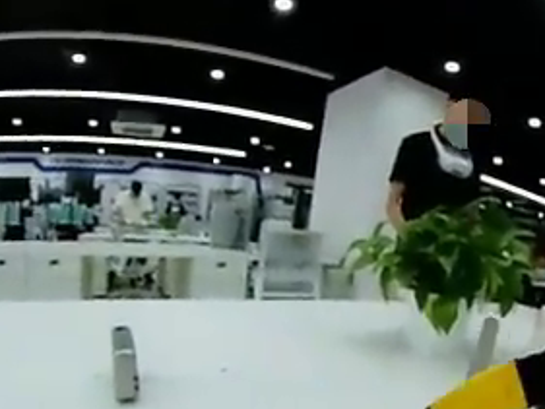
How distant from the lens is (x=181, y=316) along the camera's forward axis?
3.044 ft

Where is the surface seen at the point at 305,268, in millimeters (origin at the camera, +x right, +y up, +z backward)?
(247, -479, -3029)

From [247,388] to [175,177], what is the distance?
512.4cm

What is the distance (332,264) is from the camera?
3397mm

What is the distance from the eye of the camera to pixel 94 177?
207.72 inches

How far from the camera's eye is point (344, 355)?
71.0cm

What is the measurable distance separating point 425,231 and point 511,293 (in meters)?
0.212

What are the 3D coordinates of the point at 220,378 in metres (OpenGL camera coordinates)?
(-0.085, -0.249, -0.562)

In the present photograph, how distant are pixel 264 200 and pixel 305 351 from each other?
16.083 feet

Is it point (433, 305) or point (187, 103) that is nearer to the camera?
point (433, 305)

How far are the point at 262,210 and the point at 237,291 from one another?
111.48 inches

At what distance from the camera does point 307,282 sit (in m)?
3.017

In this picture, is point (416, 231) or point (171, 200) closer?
point (416, 231)

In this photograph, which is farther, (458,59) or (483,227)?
(458,59)

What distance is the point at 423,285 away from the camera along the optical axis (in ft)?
2.398

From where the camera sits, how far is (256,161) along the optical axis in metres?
5.605

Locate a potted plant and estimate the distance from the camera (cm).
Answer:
(450,254), 68.7 cm

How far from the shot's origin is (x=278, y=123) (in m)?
5.504
